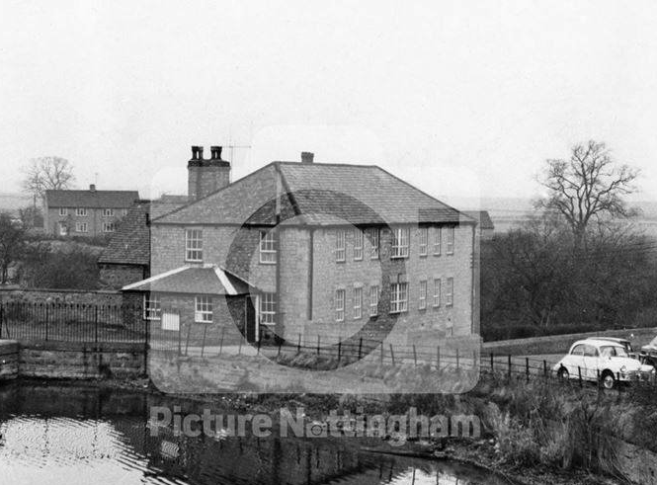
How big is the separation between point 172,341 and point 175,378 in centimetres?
195

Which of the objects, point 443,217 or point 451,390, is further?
point 443,217

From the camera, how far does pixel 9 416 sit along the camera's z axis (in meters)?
28.4

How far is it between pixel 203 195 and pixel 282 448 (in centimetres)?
1522

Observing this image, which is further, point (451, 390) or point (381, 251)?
point (381, 251)

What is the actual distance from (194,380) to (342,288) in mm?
5957

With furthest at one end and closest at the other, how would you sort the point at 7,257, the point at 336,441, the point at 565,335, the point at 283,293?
the point at 7,257 > the point at 565,335 > the point at 283,293 > the point at 336,441

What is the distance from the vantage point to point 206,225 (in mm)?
33974

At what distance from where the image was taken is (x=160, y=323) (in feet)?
111

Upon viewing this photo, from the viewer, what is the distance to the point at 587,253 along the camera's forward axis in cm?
4873

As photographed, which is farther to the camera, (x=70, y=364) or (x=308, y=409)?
(x=70, y=364)

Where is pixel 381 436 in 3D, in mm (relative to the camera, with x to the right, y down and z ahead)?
(1355, 4914, 25190)

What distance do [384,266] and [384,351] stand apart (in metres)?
5.57

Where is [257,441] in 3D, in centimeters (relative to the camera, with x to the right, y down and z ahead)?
(-180, 502, 2505)

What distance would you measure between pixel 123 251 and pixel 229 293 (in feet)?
27.7

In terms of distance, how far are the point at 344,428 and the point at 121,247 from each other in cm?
1607

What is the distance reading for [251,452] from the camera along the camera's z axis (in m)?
23.8

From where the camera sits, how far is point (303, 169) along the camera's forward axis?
35670 mm

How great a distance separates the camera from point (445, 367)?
87.5 feet

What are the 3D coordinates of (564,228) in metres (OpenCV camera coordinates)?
(13.49, -0.78, 57.37)

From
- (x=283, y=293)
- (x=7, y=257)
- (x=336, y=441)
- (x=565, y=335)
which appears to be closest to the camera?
(x=336, y=441)

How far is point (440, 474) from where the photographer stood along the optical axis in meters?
22.0

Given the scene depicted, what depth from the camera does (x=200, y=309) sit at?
32694 mm
